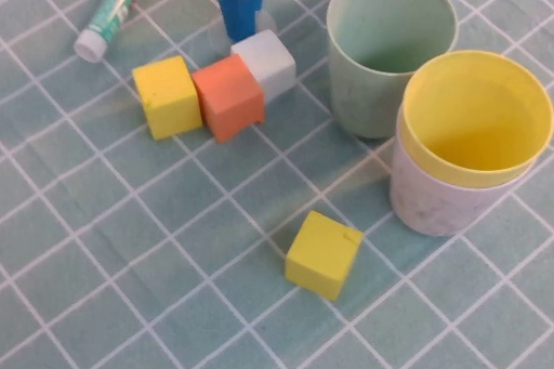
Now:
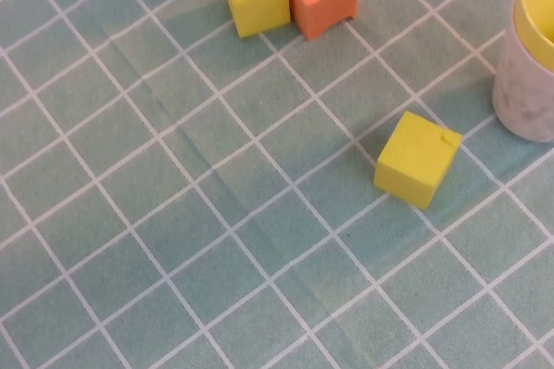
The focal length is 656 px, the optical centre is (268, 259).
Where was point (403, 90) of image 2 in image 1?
[309, 189]
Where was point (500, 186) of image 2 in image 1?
[401, 278]
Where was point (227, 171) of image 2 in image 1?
[144, 267]
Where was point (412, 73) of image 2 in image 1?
[318, 172]
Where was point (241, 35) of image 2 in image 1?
[156, 137]
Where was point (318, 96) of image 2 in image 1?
[231, 195]
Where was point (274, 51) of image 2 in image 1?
[187, 152]
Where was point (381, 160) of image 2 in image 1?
[290, 257]
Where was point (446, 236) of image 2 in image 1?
[355, 326]
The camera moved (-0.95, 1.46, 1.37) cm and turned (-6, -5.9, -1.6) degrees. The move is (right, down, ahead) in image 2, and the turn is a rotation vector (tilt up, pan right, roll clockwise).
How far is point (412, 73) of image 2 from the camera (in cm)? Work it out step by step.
In image 1: (318, 172)
Lens distortion: small
Without the rotation = (318, 172) rotated by (6, 5.9, 1.6) degrees = (392, 102)
Parallax in y = 102 − 73 = 29 px
Pixels from centre = 102 − 259 = -157 px
Depth = (focal length × move down − pixels from centre × move ahead) ÷ parallax = (656 × 1.46 − (-157) × 1.37) ÷ 29 = (957.76 − (-215.09)) ÷ 29 = 1172.85 ÷ 29 = 40.4 cm
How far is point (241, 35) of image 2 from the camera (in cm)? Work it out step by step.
In image 1: (156, 137)
Lens distortion: small
Without the rotation = (156, 137) rotated by (6, 5.9, 1.6) degrees = (227, 64)
Parallax in y = 64 − 35 = 29 px
Pixels from centre = 64 − 259 = -195 px
Depth = (focal length × move down − pixels from centre × move ahead) ÷ parallax = (656 × 1.46 − (-195) × 1.37) ÷ 29 = (957.76 − (-267.15)) ÷ 29 = 1224.91 ÷ 29 = 42.2 cm
